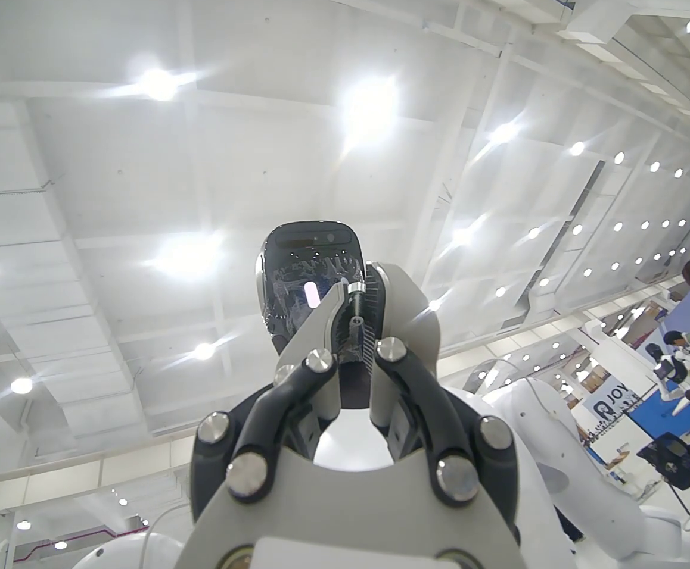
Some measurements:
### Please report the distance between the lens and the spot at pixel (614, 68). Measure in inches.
142 in

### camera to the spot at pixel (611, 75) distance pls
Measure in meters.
3.66 m

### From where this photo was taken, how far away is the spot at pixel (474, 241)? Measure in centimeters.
457 cm

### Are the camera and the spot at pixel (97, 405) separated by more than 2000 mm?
Yes

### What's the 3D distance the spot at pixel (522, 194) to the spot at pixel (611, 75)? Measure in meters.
1.96 m

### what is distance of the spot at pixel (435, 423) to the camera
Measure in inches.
3 in

